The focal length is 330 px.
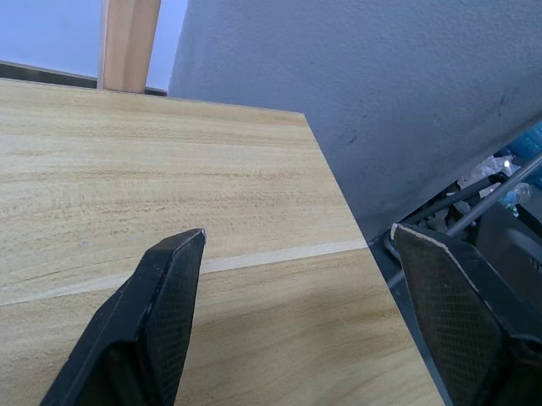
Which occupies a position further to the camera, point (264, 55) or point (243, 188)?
point (264, 55)

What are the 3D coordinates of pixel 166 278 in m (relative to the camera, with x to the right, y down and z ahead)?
(-0.023, 0.017, 0.072)

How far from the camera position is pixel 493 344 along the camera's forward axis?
0.061 m

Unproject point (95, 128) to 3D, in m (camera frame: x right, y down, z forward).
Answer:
(-0.090, -0.036, 0.166)

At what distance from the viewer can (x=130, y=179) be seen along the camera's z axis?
0.154m

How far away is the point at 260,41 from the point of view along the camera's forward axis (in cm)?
57.6

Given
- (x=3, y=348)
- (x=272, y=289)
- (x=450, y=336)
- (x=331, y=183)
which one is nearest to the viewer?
(x=450, y=336)

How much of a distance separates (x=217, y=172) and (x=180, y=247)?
9.6 cm

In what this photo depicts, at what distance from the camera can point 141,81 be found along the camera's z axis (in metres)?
0.211

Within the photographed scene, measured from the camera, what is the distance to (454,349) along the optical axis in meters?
0.072

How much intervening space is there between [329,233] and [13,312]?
134mm

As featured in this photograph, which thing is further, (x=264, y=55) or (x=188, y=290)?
(x=264, y=55)

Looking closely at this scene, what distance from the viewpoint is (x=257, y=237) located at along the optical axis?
0.512 ft

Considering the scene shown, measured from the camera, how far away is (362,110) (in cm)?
62.0

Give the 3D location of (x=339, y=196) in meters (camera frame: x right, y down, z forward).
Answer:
(0.040, -0.002, 0.198)

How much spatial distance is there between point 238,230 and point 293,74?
1.640 feet

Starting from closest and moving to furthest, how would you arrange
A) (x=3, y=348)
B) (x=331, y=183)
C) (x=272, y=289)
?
(x=3, y=348)
(x=272, y=289)
(x=331, y=183)

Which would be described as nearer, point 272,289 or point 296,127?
point 272,289

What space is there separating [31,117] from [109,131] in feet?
0.111

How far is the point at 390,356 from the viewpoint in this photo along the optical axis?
0.135 meters

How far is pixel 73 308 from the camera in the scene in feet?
0.369

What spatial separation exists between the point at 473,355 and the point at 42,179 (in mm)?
160

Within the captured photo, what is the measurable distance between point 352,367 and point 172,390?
0.258 ft
